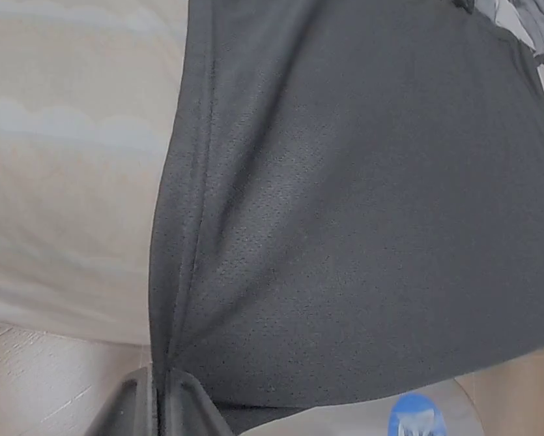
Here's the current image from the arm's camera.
Prompt: Say which is nearer to the lens: point (328, 427) or point (229, 17).
Response: point (229, 17)

Prompt: Please verify whether the lens is less than 200 millimetres from point (402, 403).
Response: no

Prompt: Camera distance of point (74, 252)? Roughly is fine.
Response: 144 millimetres

Prompt: Verify: point (81, 207) has smaller depth from the camera than point (54, 349).
Response: yes

Prompt: dist point (54, 349) to point (81, 207)? Roughly is fine.
Response: 413 millimetres

Prompt: the depth at point (46, 151)? Roughly is fine.
Response: 116 millimetres

Prompt: Find the distance between point (402, 403) and point (328, 427). Roughly is fine.
Response: 101 millimetres

